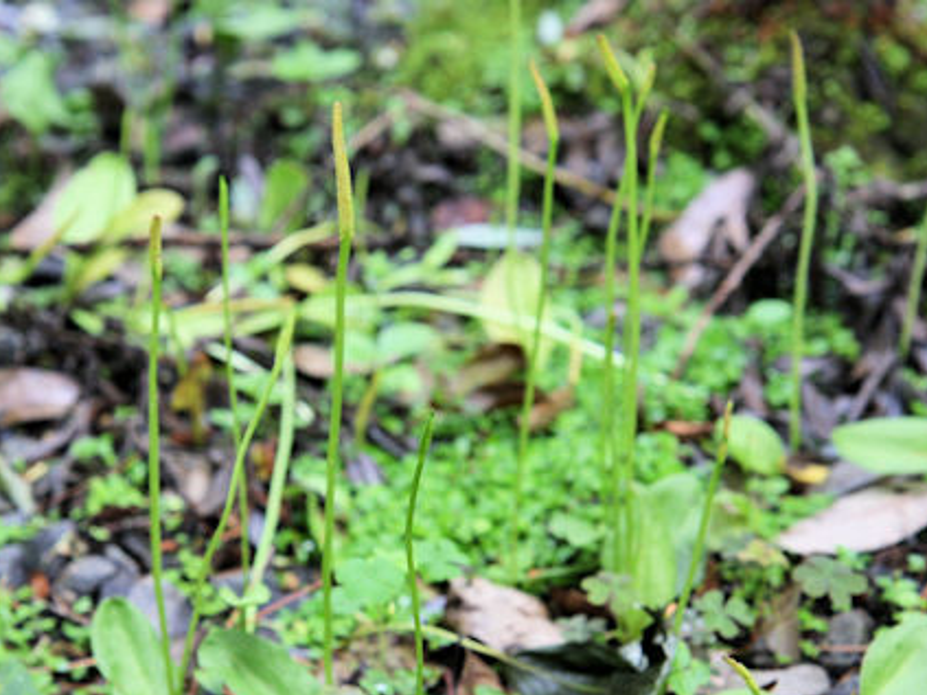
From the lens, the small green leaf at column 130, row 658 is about 12.5 inches away.
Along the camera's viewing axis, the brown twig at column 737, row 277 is 17.7 inches out.
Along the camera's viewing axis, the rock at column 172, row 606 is 13.7 inches out.
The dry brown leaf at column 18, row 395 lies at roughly 16.5 inches from the camera.
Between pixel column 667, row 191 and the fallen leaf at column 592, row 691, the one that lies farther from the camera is pixel column 667, row 191.
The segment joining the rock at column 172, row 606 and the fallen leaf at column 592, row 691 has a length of 4.0 inches.
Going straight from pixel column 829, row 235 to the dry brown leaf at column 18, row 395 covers 9.9 inches.
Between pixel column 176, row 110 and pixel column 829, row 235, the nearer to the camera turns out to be pixel column 829, row 235.
